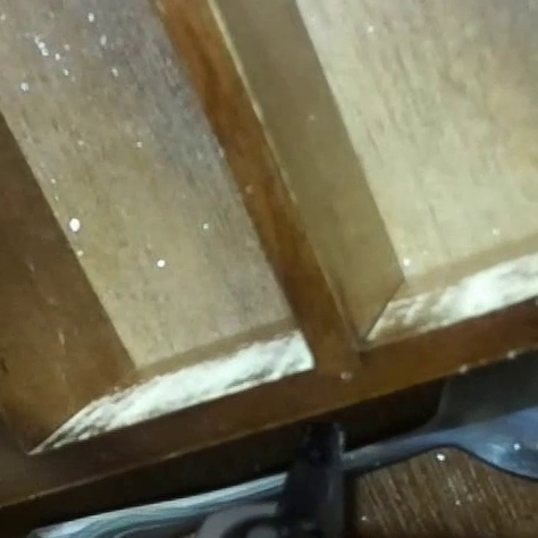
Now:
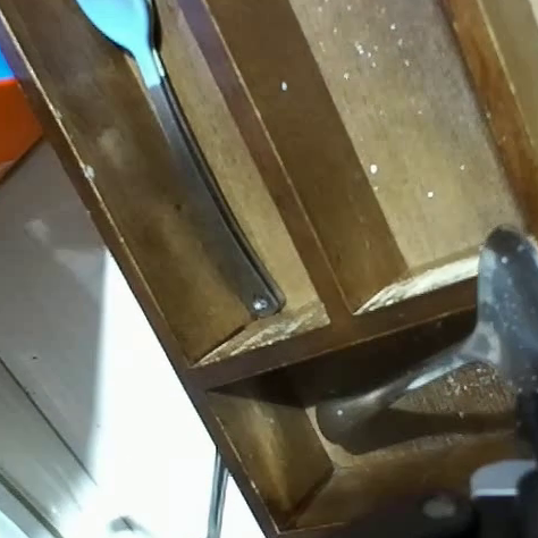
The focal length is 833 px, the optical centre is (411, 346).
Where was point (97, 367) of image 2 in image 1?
out of view
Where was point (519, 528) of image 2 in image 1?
on the gripper
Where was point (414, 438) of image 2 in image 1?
out of view
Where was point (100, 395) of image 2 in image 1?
out of view
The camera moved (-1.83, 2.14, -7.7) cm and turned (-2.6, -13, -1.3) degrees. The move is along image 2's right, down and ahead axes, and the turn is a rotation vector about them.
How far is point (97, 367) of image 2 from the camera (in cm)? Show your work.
Same point in image 1: out of view, so can't triangulate
Depth by eye: about 37.5 cm
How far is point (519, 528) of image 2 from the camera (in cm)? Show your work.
Same point in image 1: it moves with the camera, so can't triangulate
Depth by eye: about 12.1 cm
